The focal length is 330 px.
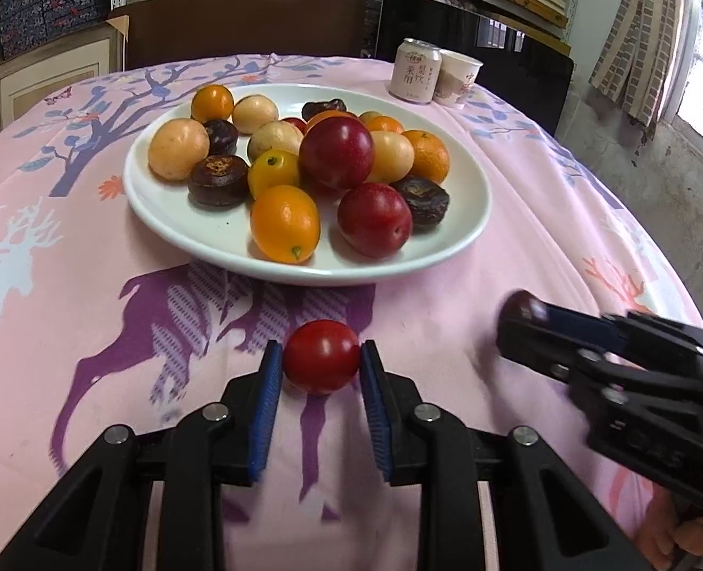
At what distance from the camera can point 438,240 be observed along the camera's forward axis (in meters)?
0.19

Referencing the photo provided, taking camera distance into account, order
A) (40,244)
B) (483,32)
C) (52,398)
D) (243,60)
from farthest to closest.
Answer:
(483,32)
(243,60)
(40,244)
(52,398)

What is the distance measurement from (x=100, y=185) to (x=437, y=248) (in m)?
0.25

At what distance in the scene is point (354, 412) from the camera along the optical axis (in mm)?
135

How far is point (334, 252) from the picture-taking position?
0.18 meters

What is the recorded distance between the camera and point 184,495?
4.9cm

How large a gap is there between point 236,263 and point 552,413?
0.18 metres

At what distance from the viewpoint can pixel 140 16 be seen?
62.5 cm

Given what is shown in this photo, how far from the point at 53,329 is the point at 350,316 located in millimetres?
163

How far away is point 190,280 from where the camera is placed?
0.16m

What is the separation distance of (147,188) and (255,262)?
0.350ft

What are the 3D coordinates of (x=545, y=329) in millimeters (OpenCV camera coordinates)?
(82, 19, 120)

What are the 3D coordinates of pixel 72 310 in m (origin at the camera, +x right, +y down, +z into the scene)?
(-0.149, 0.016, 0.130)

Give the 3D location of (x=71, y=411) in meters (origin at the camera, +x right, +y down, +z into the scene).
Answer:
(-0.123, 0.060, 0.099)

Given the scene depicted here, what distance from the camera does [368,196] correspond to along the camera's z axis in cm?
15.8

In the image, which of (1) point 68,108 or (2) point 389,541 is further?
(1) point 68,108

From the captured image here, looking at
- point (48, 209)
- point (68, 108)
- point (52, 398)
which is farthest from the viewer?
point (68, 108)

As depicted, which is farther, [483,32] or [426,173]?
[483,32]

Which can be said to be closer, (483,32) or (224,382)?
(224,382)

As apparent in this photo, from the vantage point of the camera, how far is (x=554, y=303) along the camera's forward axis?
0.650 ft

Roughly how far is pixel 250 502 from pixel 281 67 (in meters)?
0.54

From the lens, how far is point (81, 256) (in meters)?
0.15

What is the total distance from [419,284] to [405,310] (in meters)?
0.02
